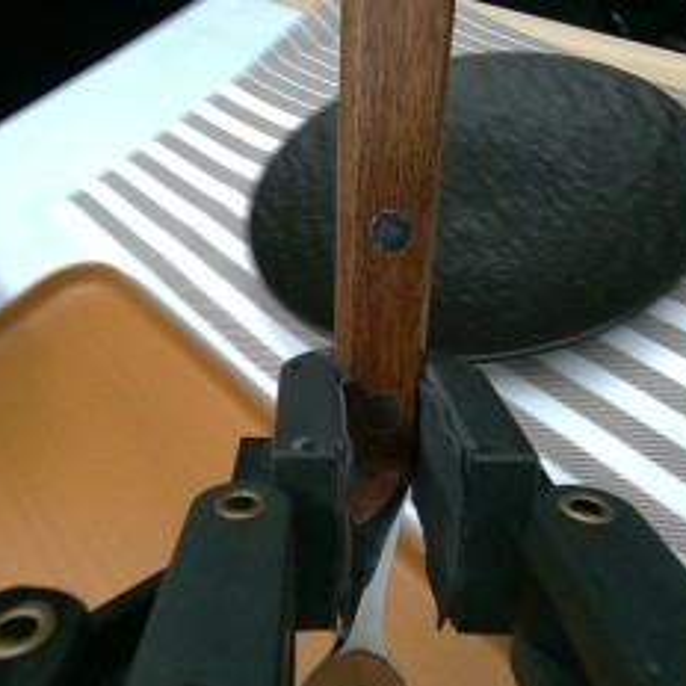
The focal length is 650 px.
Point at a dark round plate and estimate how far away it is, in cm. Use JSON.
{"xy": [581, 164], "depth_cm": 30.3}
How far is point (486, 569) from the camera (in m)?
0.07
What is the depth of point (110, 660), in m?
0.06
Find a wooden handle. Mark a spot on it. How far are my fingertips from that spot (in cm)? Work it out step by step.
Where the fingertips would meet: pixel (363, 392), depth ≈ 11.2 cm
Wooden handle: pixel (397, 31), depth ≈ 7.4 cm
Ahead = object depth - fingertip depth = 7.4 - 11.2 = -3.8 cm
Right of the fingertips ≈ 0.1 cm
Down from the fingertips ≈ -4.4 cm
Distance = √(ahead² + right² + down²) = √((-3.8)² + 0.1² + (-4.4)²) = 5.8 cm
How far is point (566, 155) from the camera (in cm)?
30.9
